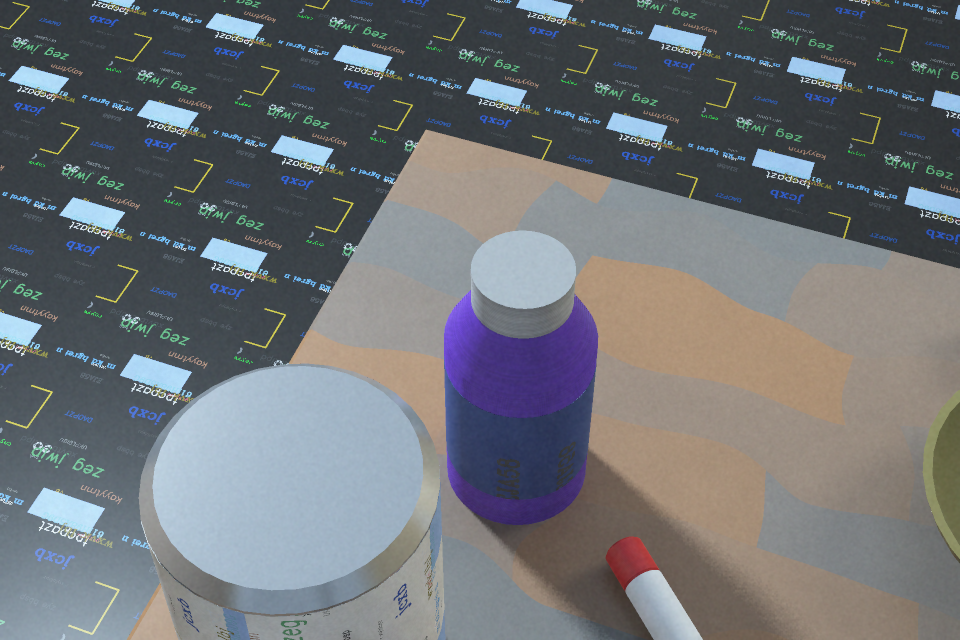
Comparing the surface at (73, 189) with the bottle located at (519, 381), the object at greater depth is the surface at (73, 189).
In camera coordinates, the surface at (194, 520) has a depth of thirty-six centimetres.
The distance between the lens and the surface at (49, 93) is one hundred sixty-eight centimetres.
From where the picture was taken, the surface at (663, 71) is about one hundred seventy-one centimetres away.
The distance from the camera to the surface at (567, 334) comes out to forty-three centimetres.
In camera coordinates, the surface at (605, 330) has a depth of fifty-four centimetres.
